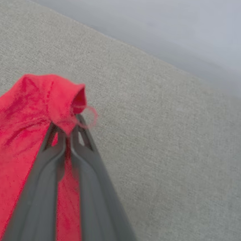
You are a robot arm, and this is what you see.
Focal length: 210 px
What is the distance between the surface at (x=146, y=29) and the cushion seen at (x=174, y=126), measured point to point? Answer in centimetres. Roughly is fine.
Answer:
~27 cm.
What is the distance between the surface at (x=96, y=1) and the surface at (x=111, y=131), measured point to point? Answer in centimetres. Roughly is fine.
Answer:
~33 cm.
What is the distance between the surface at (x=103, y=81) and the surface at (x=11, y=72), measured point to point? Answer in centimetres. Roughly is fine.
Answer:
~12 cm.
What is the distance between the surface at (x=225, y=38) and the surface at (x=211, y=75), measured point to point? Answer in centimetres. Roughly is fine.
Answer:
~11 cm.
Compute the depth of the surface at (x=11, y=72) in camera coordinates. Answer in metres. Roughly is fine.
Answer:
~0.23 m.
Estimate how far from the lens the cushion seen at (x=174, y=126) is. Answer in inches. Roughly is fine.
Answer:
~12 in.
